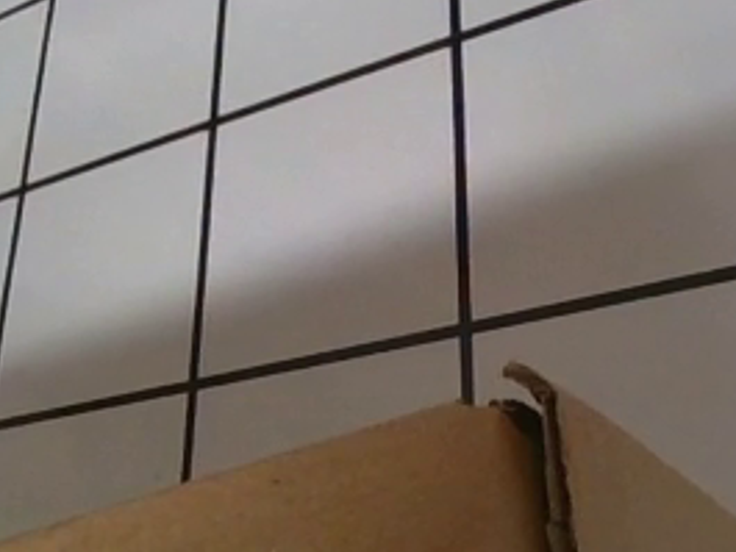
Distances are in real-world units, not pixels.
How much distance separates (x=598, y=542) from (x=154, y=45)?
0.35 m

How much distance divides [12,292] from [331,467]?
330mm

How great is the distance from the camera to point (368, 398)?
1.053ft

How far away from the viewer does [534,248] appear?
308mm

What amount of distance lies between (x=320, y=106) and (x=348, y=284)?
6.9cm

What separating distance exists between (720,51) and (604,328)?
0.08 metres

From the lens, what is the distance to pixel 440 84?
0.35 meters

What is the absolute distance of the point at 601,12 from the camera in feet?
1.06

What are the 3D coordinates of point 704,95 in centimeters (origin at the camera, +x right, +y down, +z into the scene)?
(9.2, -4.9, 29.7)

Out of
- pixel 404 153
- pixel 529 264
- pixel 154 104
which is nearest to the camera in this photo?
pixel 529 264

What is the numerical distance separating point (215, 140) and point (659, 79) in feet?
0.54

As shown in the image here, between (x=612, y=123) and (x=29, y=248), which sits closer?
(x=612, y=123)

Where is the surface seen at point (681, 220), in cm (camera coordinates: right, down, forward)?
(8.3, -1.5, 28.7)

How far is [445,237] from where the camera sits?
32.6 cm

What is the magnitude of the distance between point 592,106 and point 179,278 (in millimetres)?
154

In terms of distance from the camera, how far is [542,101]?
32.5 cm

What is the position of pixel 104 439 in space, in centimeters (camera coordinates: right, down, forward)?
(-8.9, 5.5, 37.2)

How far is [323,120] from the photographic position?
371 millimetres

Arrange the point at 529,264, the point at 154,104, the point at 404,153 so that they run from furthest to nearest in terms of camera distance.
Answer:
the point at 154,104
the point at 404,153
the point at 529,264

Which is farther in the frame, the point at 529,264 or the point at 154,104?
the point at 154,104

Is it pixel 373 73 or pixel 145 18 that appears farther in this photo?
pixel 145 18

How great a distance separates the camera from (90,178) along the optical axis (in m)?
0.43

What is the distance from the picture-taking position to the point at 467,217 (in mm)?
324
